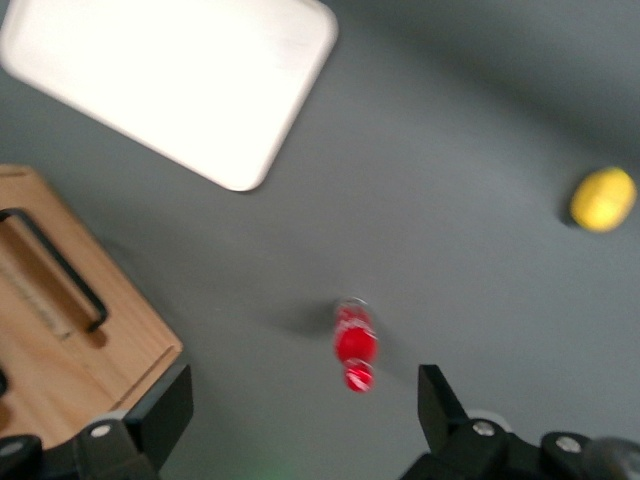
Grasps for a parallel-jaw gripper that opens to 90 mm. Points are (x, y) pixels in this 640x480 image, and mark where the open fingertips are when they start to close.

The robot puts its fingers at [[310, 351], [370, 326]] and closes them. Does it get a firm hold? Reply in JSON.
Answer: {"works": false, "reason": "misses"}

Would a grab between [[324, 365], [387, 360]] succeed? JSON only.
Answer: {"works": true}

